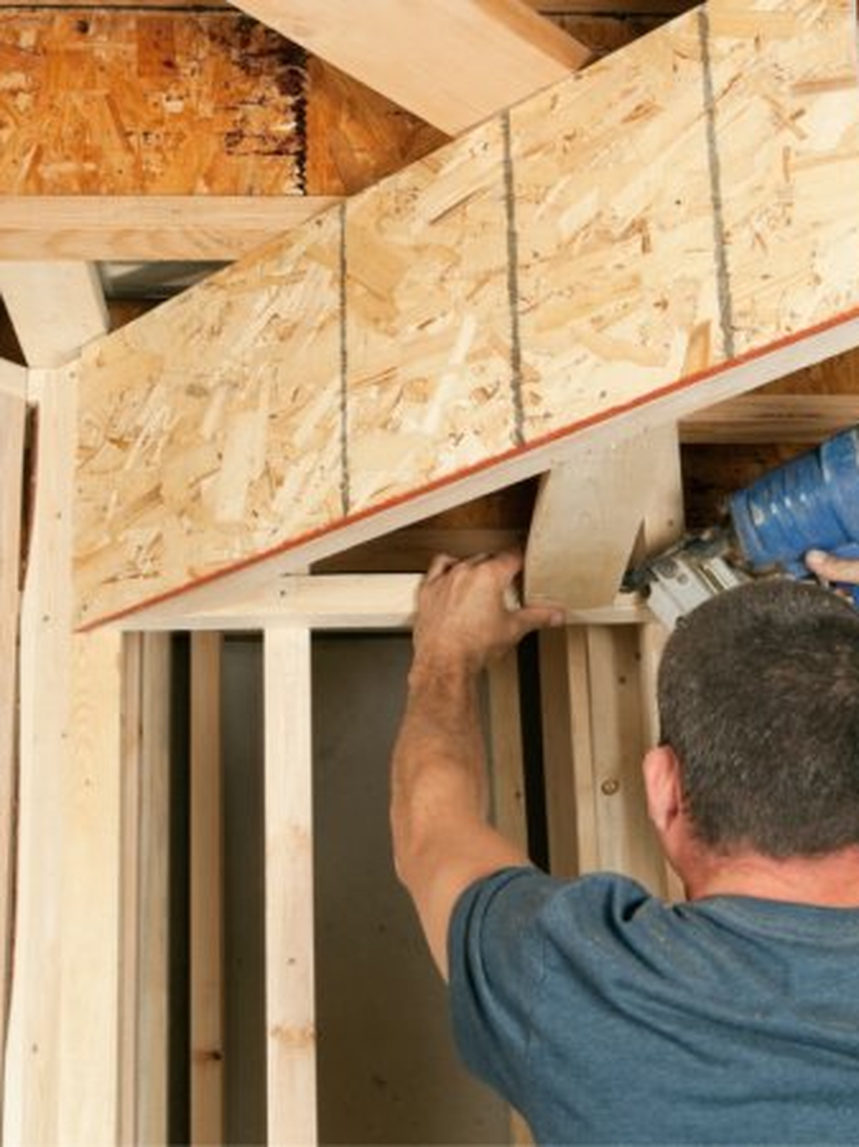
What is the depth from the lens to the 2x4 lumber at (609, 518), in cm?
157.5
